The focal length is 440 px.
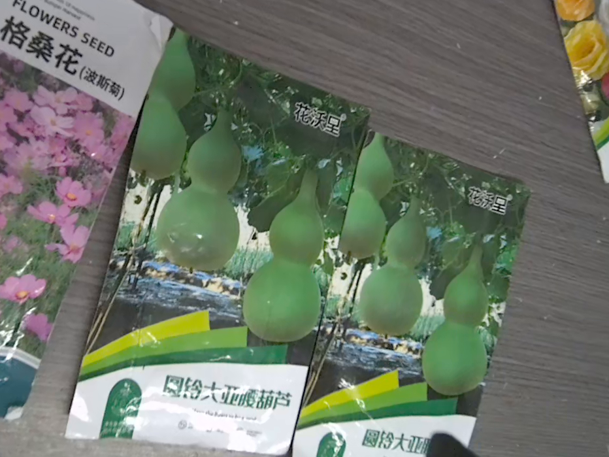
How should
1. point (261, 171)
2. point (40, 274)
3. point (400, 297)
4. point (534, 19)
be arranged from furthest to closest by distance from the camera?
1. point (534, 19)
2. point (400, 297)
3. point (261, 171)
4. point (40, 274)

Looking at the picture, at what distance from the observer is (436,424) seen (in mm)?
275

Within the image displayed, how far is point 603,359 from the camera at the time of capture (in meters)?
0.34

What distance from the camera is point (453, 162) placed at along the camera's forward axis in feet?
0.86

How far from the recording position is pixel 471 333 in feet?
0.92

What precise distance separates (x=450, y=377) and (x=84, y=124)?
23.4 cm

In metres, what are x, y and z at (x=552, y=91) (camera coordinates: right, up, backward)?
(0.139, 0.076, -0.298)

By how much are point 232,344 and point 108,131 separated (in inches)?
4.29

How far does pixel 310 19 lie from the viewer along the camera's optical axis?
21.5 cm

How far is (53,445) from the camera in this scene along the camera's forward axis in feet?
0.57

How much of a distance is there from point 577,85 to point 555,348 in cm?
15.1

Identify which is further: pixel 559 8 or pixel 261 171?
pixel 559 8

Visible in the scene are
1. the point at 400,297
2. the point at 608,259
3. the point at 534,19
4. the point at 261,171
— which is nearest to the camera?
the point at 261,171

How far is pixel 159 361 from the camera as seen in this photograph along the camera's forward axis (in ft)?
0.63

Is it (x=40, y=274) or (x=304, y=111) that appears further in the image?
(x=304, y=111)

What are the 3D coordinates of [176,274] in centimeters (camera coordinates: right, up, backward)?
(-5.9, -2.0, -19.3)

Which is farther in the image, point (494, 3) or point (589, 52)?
point (589, 52)

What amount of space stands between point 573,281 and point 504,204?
0.256ft

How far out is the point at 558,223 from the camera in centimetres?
31.1

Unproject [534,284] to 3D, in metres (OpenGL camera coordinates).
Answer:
(0.132, -0.031, -0.306)

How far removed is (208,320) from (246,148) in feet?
0.25

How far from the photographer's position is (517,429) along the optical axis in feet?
1.02

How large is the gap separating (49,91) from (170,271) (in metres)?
0.09
